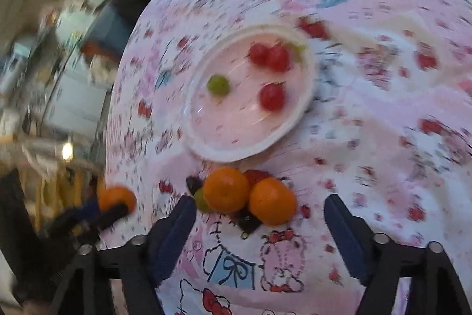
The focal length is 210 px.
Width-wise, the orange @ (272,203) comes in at 1.7 inches.
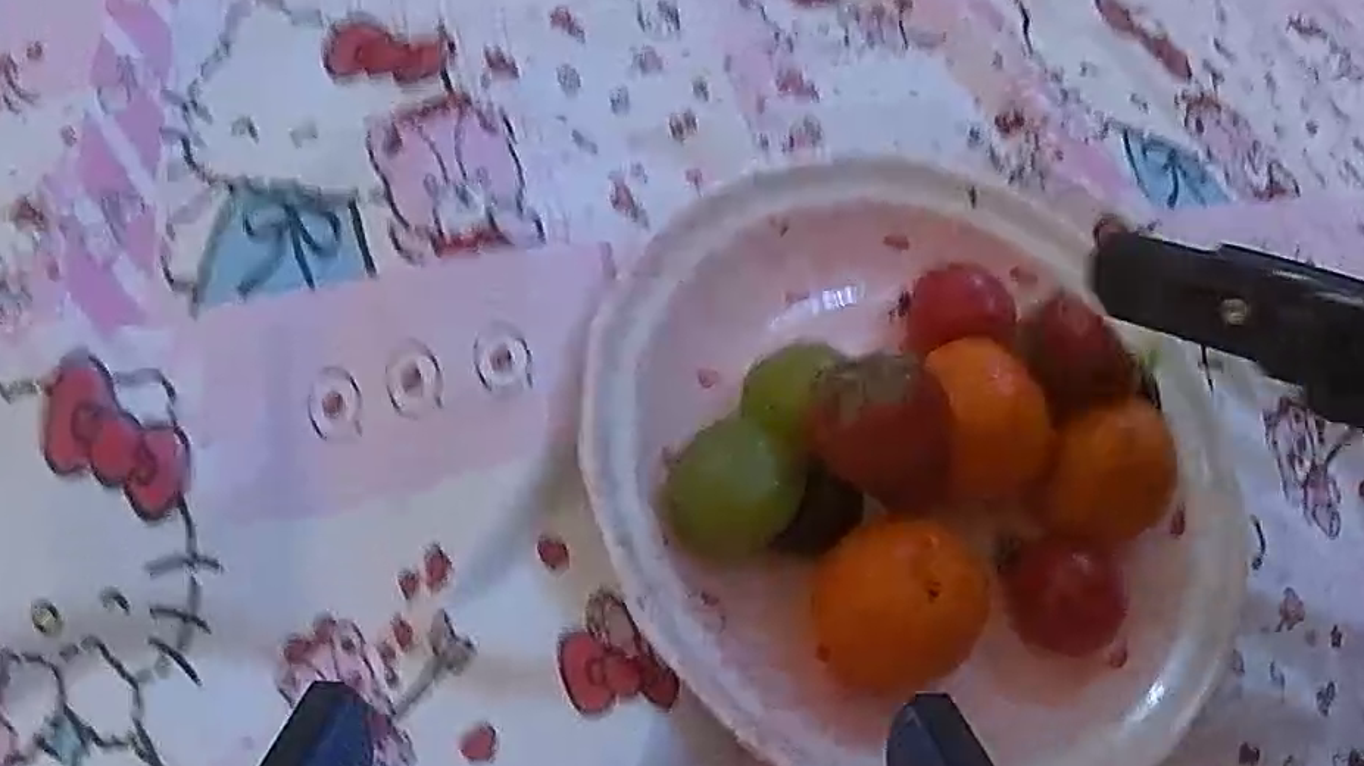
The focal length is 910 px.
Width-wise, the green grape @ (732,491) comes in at 1.4 inches.
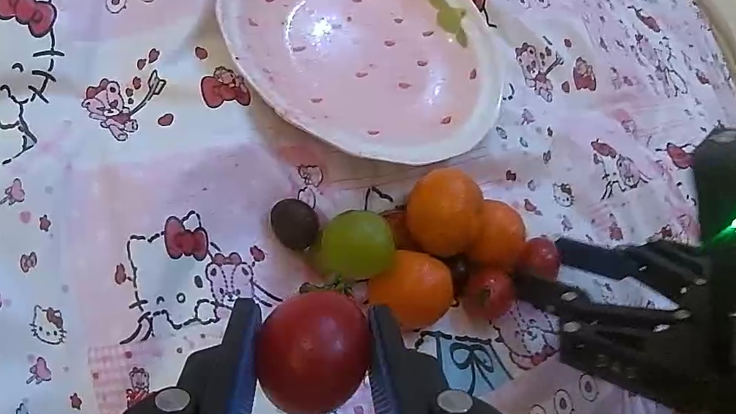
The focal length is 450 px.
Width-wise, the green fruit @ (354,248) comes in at 1.3 inches.
